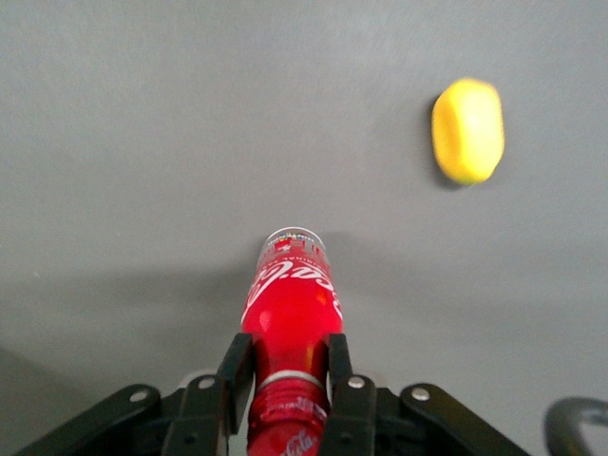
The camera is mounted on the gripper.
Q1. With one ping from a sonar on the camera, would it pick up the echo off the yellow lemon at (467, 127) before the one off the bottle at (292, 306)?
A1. no

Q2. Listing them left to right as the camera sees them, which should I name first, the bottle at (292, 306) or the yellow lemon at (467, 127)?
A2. the bottle

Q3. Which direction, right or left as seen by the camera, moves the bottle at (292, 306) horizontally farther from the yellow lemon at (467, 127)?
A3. left

